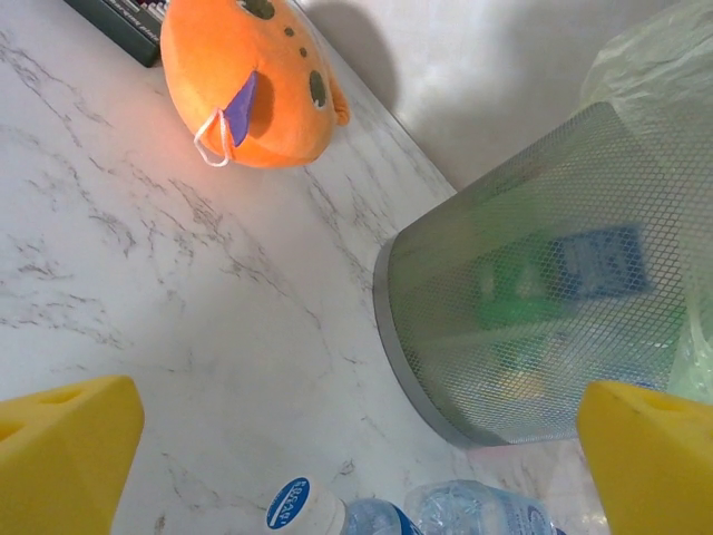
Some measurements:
Of the two, pixel (462, 32) and pixel (650, 109), the one nearest the camera is pixel (650, 109).
The range from the camera to pixel (20, 215) is 7.5 inches.
Relative to the camera, pixel (389, 435) sits at a depth of 12.0 inches.
Between pixel (650, 109) and pixel (284, 447), the distance is 10.5 inches.
The distance separating pixel (462, 32) and pixel (389, 435) is roughly 16.8 inches.
Straight-line distance, pixel (20, 215) to pixel (275, 433): 6.4 inches.
